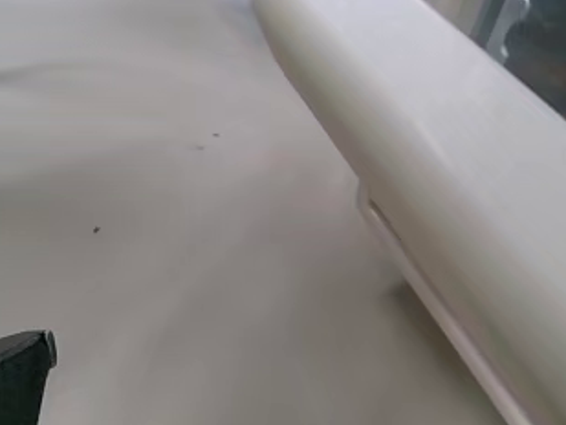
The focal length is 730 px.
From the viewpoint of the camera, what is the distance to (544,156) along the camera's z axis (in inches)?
3.51

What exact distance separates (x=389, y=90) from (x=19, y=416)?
6.5 centimetres

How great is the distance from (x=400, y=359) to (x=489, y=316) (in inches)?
6.77

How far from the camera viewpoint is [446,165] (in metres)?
0.091

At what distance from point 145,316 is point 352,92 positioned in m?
0.159

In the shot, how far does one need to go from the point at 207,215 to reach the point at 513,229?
224 millimetres

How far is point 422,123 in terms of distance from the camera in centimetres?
9.7

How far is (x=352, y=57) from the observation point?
0.357 ft

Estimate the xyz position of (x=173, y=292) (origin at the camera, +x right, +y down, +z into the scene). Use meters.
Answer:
(-0.039, 0.029, 0.258)

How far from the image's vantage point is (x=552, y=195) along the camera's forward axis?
3.35 inches

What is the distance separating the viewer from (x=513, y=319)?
3.11 inches

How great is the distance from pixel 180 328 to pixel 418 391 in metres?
0.083

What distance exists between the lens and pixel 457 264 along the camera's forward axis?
8.6 centimetres

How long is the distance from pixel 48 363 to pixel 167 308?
6.00 inches

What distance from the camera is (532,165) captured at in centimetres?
8.8

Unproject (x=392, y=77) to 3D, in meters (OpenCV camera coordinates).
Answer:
(0.015, -0.019, 0.104)

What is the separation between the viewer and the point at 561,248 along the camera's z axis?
0.080 metres

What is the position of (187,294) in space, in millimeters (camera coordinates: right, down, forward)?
(-34, 29, 258)
